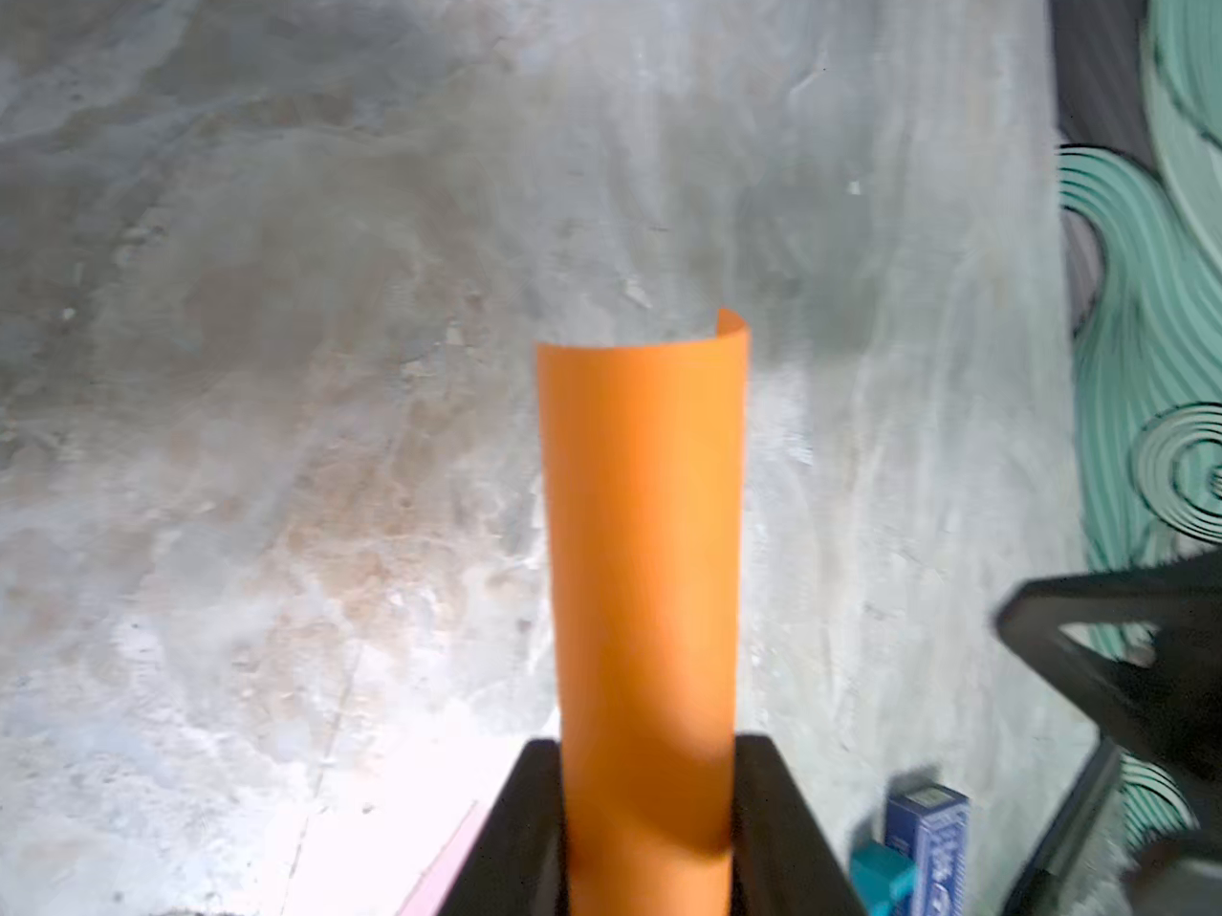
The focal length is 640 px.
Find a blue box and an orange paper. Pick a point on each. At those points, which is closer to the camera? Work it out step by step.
Blue box: at (924, 817), depth ≈ 33.7 cm
Orange paper: at (637, 410), depth ≈ 6.4 cm
Comparison: 6.4 < 33.7
Answer: orange paper
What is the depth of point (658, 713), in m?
0.071
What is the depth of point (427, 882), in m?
0.187
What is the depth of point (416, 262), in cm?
18.9
